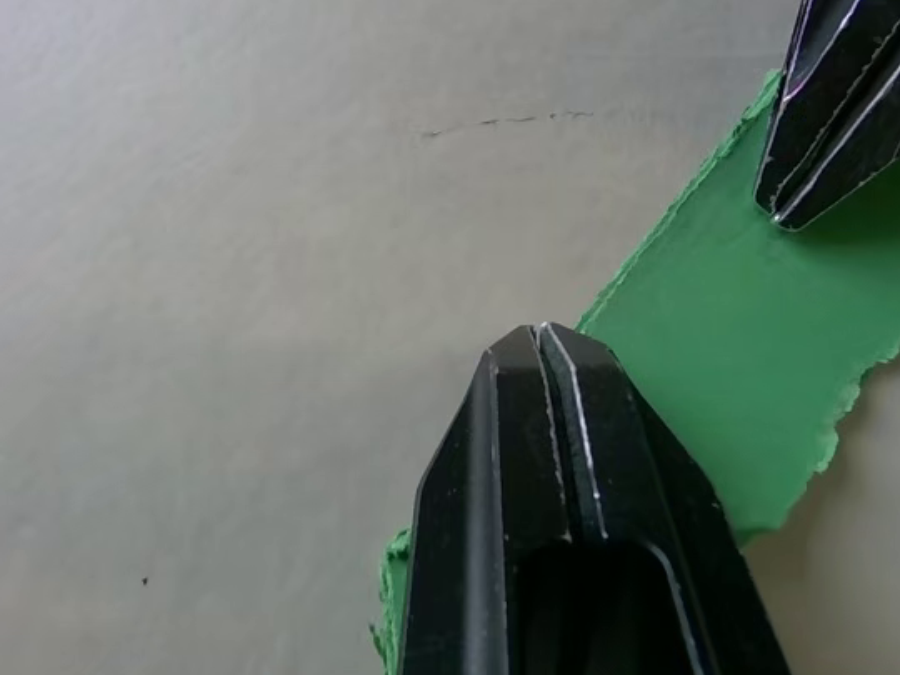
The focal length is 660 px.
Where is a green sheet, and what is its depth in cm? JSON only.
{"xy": [747, 325], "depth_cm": 10.4}
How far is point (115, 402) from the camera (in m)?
0.107
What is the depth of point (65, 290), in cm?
11.7
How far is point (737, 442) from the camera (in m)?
0.096
